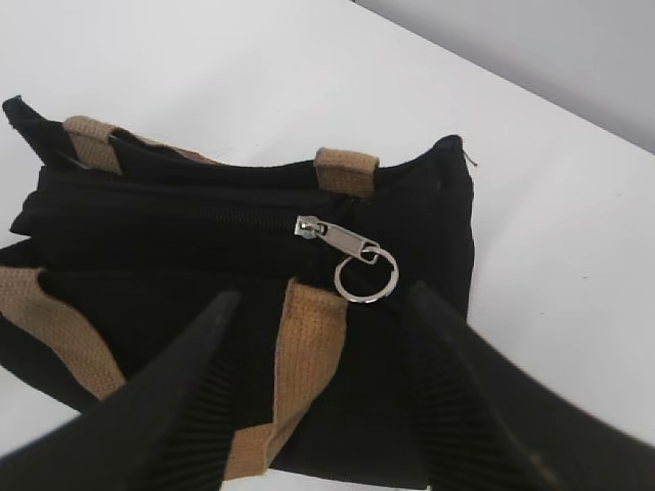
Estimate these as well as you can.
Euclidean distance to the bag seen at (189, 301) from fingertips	10.2 centimeters
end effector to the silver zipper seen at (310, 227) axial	7.0 centimeters
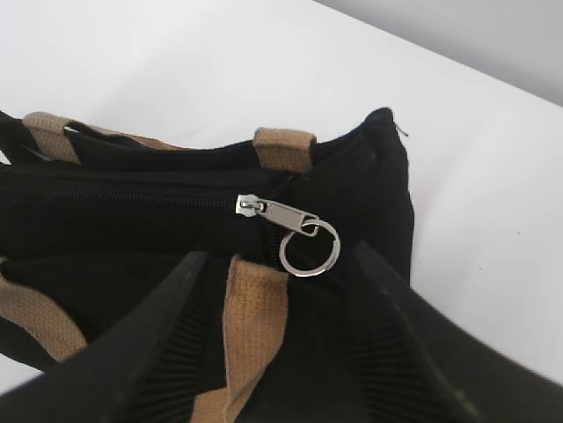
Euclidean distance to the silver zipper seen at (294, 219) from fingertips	5.4 centimeters
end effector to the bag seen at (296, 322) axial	3.9 centimeters
